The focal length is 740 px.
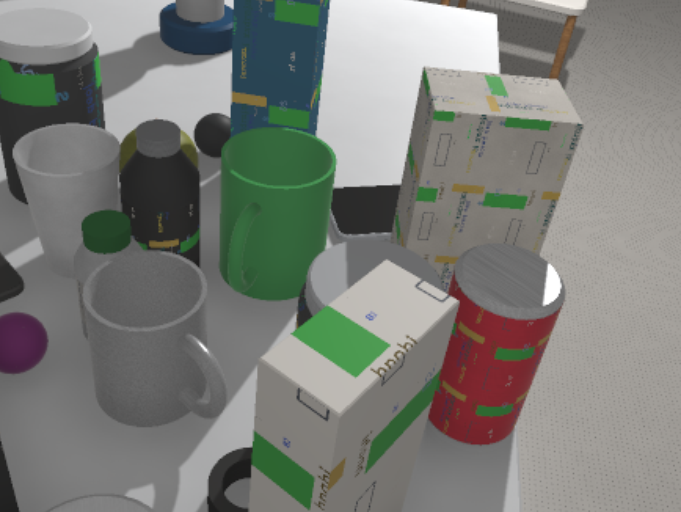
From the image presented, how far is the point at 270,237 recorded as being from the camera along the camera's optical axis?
53.3 centimetres

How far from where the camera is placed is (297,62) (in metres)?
0.578

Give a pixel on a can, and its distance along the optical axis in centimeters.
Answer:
(495, 341), 42.4 centimeters

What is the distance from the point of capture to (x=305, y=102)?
1.968 ft

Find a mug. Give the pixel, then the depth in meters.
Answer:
(151, 357), 0.432 meters

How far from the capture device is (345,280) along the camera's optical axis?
0.419 m

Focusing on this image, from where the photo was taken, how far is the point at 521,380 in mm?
449

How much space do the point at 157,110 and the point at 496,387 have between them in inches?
19.48

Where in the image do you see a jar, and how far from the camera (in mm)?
(41, 77), 546 mm

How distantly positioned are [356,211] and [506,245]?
227mm

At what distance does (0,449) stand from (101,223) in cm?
16.4

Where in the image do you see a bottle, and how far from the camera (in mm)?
(162, 192), 514 mm

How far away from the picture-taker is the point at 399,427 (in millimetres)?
348

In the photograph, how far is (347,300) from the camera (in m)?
0.322

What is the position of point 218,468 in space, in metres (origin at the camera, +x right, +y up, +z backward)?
(-0.070, -0.122, -0.432)

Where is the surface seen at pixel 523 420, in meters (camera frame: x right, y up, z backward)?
(0.368, -0.329, -1.497)

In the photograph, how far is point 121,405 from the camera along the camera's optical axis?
460mm
